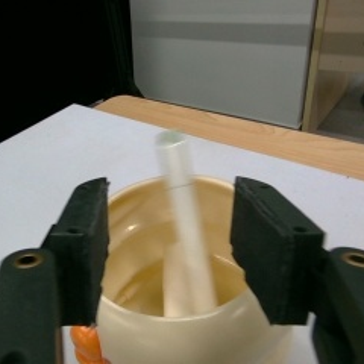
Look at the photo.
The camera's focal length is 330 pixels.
<question>Which is at less depth: the cup at (178, 322) or the white pen at (185, 228)?</question>
<answer>the cup</answer>
<question>Which is at less depth: the point at (153, 146) or the point at (192, 337)?</question>
<answer>the point at (192, 337)</answer>
<question>Which is at less depth: the point at (196, 88) or the point at (346, 320)?</question>
<answer>the point at (346, 320)</answer>
<question>Which is at less depth: the point at (156, 343) or the point at (166, 229)?</question>
<answer>the point at (156, 343)</answer>
